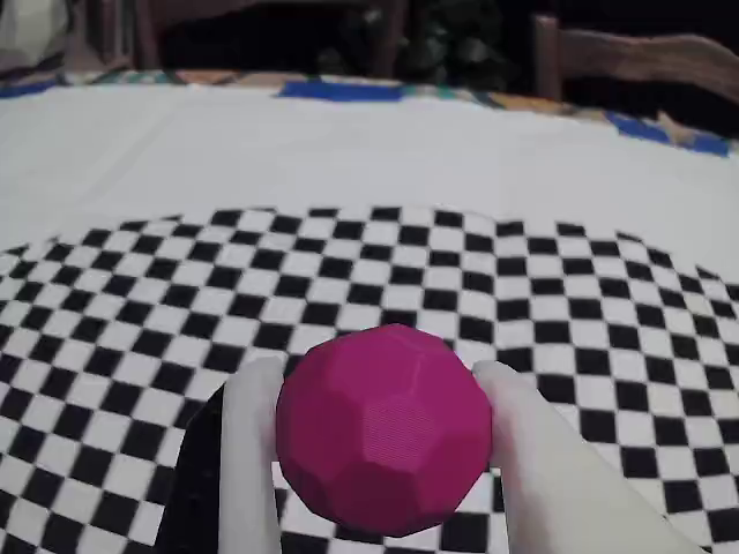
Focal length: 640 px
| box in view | No |
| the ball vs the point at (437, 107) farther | The point at (437, 107) |
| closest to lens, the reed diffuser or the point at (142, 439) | Reed diffuser not found |
